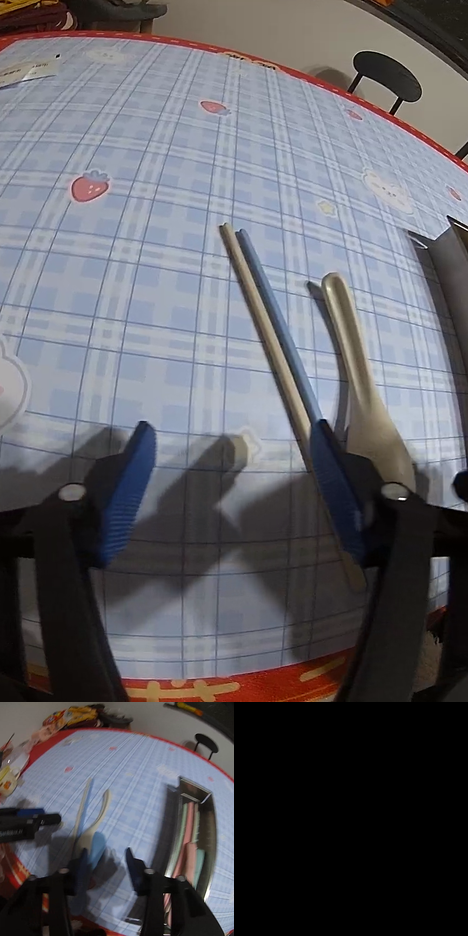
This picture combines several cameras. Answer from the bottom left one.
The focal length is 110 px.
**Is the camera more than 15 inches away from the spot at (x=180, y=819)?**
Nope

**How far from the blue spoon @ (x=97, y=846) is the spot at (x=126, y=914)? I need it in inches. Tell me briefly.**
Close to 4.8 inches.

**depth of the blue spoon @ (x=97, y=846)
I need it in inches. Tell me briefly.**
It's roughly 6.3 inches from the lens.

**Compare the spot at (x=184, y=761) with the spot at (x=126, y=914): which one is closer to the camera? Tell me briefly.**
The spot at (x=126, y=914) is closer to the camera.

**How far is the spot at (x=130, y=889) from me, looking through this camera? I need it in inches. Tell me briefly.**
It's roughly 5.7 inches from the lens.

**From where this photo was taken, how far away is the spot at (x=24, y=790)? I need it in inches. Tell me briefly.**
10.0 inches.

**Tell me the distance between the camera and the spot at (x=151, y=897). I need it in inches. Tell me briefly.**
About 2.1 inches from the camera.

**How far is the spot at (x=151, y=897) from the spot at (x=184, y=761)? I need it in inches. Tell me briefly.**
It comes to 15.7 inches.

